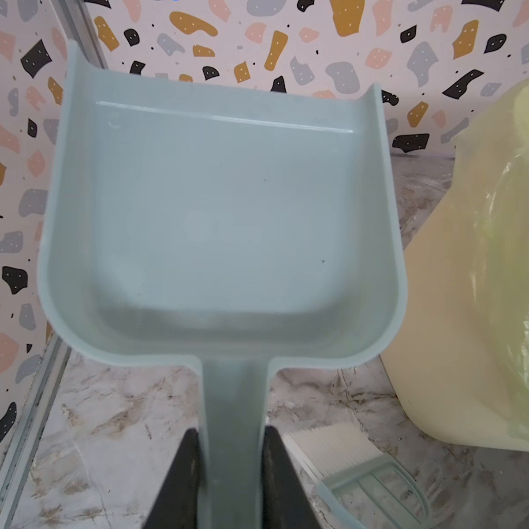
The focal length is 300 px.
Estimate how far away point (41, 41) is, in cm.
38.4
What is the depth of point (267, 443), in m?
0.08
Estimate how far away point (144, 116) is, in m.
0.12
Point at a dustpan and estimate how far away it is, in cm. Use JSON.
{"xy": [222, 219], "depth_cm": 12.2}
